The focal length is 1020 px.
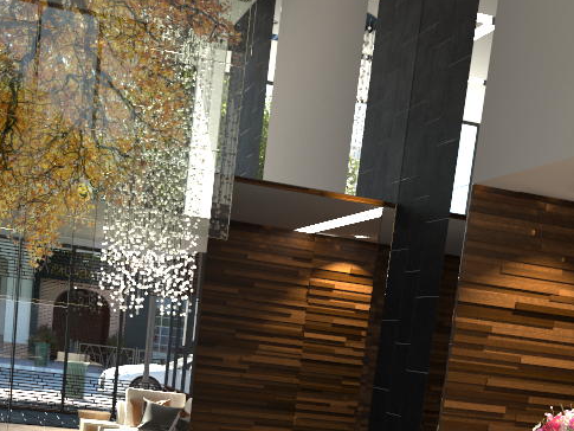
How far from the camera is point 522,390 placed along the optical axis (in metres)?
7.44

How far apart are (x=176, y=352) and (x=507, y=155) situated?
291cm

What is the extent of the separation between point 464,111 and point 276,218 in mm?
3331

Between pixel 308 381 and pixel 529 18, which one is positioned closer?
pixel 529 18

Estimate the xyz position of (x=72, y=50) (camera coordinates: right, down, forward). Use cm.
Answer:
(-138, -100, 720)

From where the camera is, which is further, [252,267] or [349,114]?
[252,267]

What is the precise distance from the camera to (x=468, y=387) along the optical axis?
24.0 feet

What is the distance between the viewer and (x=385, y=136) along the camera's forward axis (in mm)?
8764

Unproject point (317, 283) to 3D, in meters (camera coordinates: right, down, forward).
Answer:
(0.34, 0.73, 11.55)

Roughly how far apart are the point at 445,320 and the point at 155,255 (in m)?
2.31

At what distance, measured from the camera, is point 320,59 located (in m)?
8.65

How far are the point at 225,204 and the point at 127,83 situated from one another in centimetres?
98

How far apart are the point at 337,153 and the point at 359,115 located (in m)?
0.34

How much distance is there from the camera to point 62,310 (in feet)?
26.0

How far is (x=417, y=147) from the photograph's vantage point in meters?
8.54

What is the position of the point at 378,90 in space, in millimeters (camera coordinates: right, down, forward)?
(725, -938, 8779)

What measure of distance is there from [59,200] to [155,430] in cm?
202

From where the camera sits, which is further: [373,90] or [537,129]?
[373,90]

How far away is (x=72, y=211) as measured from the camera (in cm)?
710

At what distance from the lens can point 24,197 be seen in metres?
7.02

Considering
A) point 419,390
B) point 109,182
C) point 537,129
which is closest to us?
point 537,129

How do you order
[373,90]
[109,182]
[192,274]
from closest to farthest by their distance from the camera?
[109,182] < [192,274] < [373,90]

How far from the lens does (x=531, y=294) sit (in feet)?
24.7
